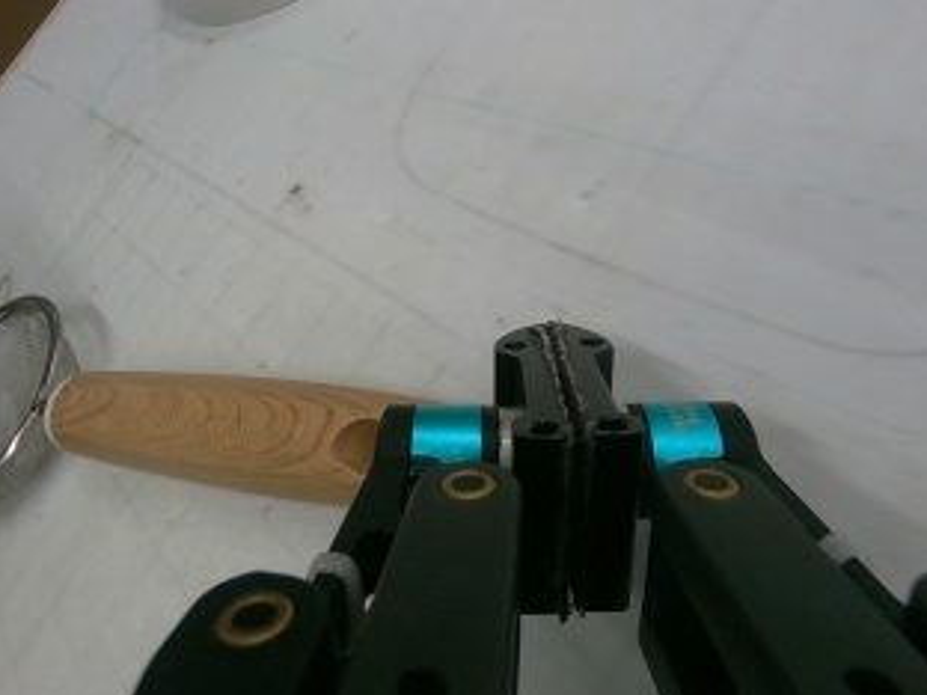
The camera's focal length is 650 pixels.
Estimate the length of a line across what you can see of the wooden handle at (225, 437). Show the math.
True size ≈ 2.2 cm
Edge pixels: (219, 486), (233, 380)
Size in pixels = √((233 - 219)² + (486 - 380)²) = 107 px
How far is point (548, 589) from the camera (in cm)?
7.4
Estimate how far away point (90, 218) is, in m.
0.236
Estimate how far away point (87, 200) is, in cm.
24.3
